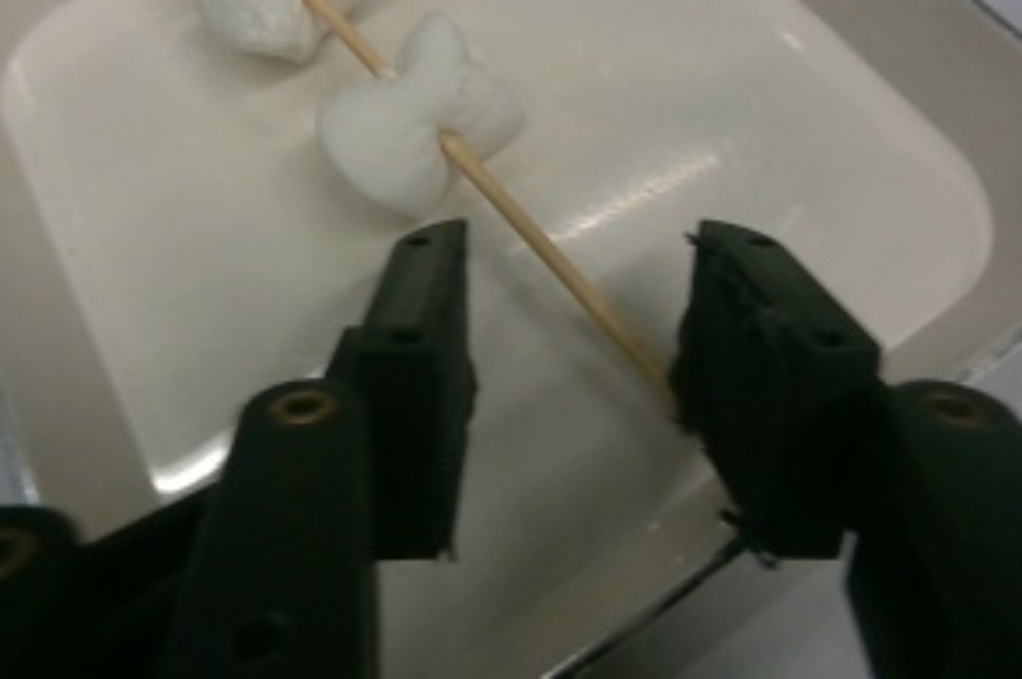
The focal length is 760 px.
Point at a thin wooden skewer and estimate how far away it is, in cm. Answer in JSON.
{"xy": [463, 155], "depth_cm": 11.4}
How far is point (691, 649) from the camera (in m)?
0.097
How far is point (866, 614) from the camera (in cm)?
6.2
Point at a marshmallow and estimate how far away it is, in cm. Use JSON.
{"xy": [383, 120], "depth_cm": 11.0}
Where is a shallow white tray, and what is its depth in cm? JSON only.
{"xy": [764, 75], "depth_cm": 13.5}
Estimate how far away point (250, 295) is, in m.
0.118
